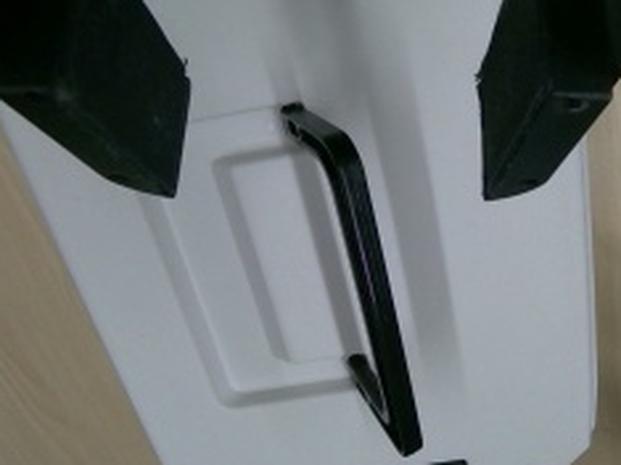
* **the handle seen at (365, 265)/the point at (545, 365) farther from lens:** The point at (545, 365).
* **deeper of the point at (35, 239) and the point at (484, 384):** The point at (35, 239).
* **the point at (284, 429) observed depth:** 23 centimeters.
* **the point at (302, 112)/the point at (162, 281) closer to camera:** The point at (302, 112).
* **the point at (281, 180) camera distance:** 19 centimeters.
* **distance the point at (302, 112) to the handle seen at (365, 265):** 5 centimeters.
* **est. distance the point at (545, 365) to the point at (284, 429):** 10 centimeters.
